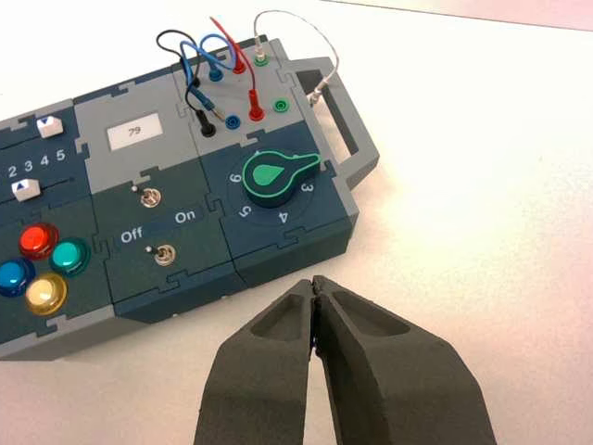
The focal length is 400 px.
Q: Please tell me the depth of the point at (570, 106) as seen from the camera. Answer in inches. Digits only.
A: 17.5
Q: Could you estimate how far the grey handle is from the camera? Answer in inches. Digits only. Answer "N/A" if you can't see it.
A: 13.8
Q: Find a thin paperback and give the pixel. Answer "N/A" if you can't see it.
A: N/A
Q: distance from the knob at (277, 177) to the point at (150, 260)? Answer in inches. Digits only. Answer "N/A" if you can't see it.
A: 4.8
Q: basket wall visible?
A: no
